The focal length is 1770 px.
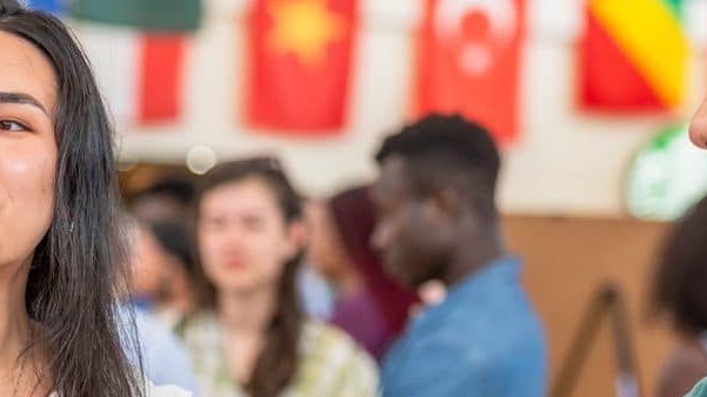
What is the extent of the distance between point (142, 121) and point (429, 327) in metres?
7.56

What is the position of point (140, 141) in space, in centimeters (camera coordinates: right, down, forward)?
(-134, -36, 1113)

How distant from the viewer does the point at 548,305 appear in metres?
5.27

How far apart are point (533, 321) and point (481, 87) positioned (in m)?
7.77

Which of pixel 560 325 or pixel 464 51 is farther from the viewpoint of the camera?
pixel 464 51

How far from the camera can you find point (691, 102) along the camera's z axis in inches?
454

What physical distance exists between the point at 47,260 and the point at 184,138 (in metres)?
9.14

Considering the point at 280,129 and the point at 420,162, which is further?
the point at 280,129

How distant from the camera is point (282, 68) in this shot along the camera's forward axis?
35.5ft

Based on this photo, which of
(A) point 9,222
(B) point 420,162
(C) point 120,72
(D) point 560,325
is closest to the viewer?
(A) point 9,222

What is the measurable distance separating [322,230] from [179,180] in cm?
56

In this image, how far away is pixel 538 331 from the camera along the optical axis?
139 inches

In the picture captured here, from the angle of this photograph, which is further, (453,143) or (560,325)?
(560,325)

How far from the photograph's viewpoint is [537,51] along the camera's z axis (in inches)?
455

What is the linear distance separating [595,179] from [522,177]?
0.50 metres

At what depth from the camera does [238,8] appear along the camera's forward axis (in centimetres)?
1103

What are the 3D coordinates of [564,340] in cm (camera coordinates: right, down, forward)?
(62, 42, 523)

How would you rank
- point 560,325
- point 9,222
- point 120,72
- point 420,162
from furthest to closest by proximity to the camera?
1. point 120,72
2. point 560,325
3. point 420,162
4. point 9,222

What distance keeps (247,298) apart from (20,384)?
213 centimetres

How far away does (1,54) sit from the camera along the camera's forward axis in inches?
78.0

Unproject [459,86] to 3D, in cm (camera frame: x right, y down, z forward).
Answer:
(66, -70, 1117)

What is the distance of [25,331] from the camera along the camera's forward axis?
2028mm

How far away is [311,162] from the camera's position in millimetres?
11184
